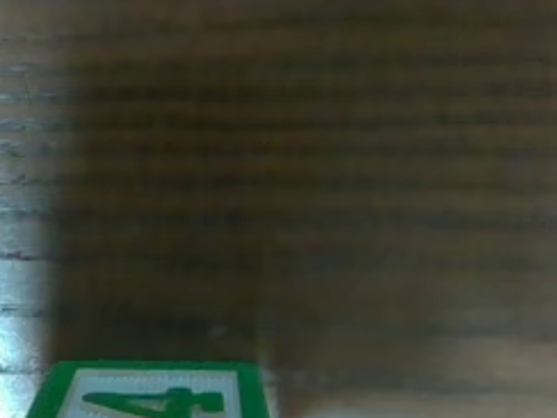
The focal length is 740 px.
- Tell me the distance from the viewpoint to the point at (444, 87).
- 104 mm, roughly.
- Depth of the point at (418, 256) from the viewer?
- 108 mm from the camera.
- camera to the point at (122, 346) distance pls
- Roughly 105 mm from the viewpoint.
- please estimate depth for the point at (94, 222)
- Depth: 102 mm.
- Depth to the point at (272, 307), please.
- 107 mm.
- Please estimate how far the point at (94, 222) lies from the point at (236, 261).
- approx 21 mm
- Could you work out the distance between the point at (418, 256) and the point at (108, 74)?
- Close to 49 mm.
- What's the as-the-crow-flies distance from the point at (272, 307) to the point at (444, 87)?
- approx 37 mm
